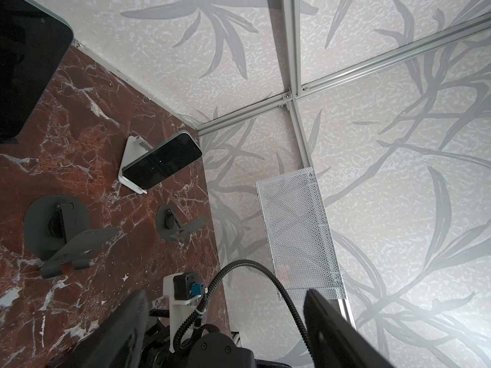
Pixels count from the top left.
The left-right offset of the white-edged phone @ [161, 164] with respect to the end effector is 11.9 cm to the left.
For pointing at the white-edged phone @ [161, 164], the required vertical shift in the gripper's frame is down.
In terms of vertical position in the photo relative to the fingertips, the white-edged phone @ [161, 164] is further up.
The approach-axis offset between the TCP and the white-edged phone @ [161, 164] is 31.3 cm.
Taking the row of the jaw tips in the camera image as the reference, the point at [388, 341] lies below it.
